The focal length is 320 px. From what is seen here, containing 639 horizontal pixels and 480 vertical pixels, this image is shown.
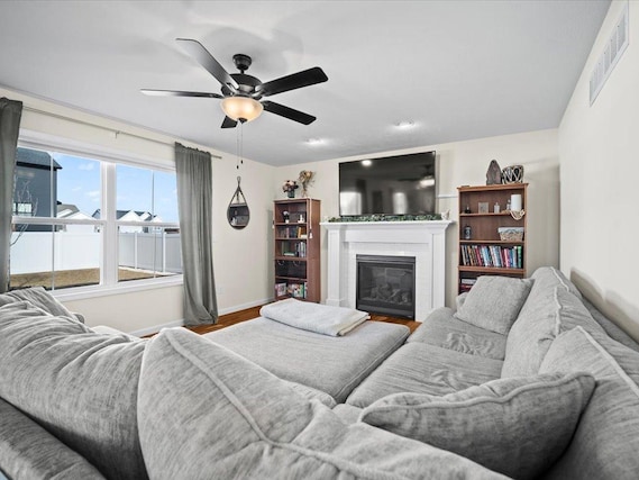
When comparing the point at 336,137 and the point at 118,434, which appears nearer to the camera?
the point at 118,434

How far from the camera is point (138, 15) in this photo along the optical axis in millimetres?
1812

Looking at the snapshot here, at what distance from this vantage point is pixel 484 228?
3993mm

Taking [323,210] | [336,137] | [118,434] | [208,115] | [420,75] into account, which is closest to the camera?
[118,434]

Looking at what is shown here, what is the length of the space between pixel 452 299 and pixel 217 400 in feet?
13.9

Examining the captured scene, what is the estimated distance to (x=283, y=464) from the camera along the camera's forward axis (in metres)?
0.42

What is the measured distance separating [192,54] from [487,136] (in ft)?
11.8

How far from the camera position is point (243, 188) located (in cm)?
502

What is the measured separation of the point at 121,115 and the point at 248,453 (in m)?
3.80

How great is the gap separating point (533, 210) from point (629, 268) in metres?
2.78

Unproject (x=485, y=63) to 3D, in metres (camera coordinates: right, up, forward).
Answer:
(1.20, 1.28, 2.29)

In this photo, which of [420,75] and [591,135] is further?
[420,75]

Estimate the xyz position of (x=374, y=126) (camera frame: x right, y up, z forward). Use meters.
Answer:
(0.63, 1.29, 3.61)

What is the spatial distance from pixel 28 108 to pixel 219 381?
3.66 m

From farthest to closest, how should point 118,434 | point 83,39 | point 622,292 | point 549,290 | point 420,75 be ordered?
point 420,75 > point 83,39 > point 549,290 > point 622,292 > point 118,434

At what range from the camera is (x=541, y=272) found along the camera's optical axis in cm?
260

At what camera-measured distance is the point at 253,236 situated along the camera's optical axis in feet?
17.2

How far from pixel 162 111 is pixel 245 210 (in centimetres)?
199

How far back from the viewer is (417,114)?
128 inches

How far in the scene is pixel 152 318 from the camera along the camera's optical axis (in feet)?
12.7

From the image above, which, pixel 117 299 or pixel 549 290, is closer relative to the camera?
pixel 549 290

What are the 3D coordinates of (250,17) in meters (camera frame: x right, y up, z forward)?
(-0.39, 1.27, 1.82)

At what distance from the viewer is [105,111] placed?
321cm
